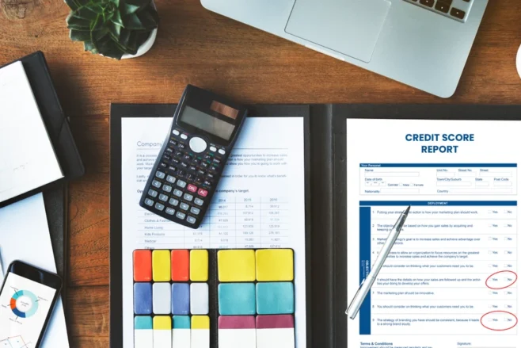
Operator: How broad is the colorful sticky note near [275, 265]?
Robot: 4.3 cm.
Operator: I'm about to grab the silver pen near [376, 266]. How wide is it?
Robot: 1.1 cm.
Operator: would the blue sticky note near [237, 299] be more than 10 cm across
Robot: No.
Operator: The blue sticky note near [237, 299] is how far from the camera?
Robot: 79.6 cm.
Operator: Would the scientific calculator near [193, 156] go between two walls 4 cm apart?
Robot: No.
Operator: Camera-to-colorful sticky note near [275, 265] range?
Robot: 79.9 cm.
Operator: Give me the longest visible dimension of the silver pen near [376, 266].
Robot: 14.6 cm.
